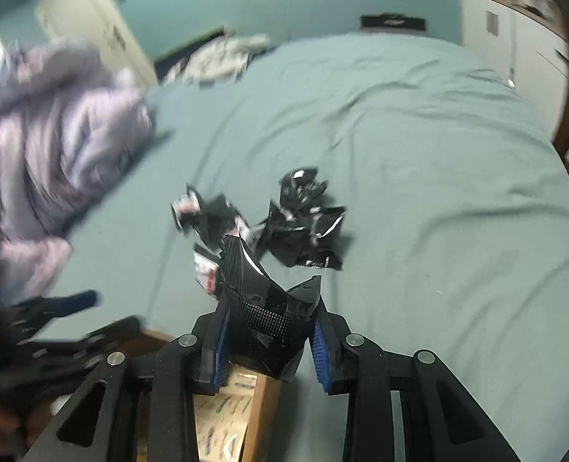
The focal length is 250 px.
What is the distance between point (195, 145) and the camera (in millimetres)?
443

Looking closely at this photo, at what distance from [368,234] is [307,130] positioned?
21.1 cm

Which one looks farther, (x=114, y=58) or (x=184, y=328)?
(x=114, y=58)

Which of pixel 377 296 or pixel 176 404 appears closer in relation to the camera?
pixel 176 404

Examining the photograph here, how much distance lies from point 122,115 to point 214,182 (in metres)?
0.285

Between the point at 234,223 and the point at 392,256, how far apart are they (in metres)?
0.179

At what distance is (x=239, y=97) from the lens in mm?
514

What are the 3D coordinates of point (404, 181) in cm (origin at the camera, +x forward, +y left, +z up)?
(28.1, -15.2, 6.2)

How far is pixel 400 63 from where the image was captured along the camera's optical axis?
443mm

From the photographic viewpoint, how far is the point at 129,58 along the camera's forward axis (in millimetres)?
1422

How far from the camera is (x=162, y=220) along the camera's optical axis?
358mm

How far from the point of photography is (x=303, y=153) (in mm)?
351

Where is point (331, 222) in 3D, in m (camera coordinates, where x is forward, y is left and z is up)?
(0.240, -0.047, 0.008)

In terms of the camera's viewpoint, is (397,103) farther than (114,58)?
No

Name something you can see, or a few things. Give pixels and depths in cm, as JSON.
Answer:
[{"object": "cardboard box", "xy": [263, 412], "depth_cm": 13.9}, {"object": "black snack packet", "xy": [266, 297], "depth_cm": 10.4}]

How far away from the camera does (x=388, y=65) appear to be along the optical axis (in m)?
0.448

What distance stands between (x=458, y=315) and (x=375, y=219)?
0.144 meters

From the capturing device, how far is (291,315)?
99 millimetres
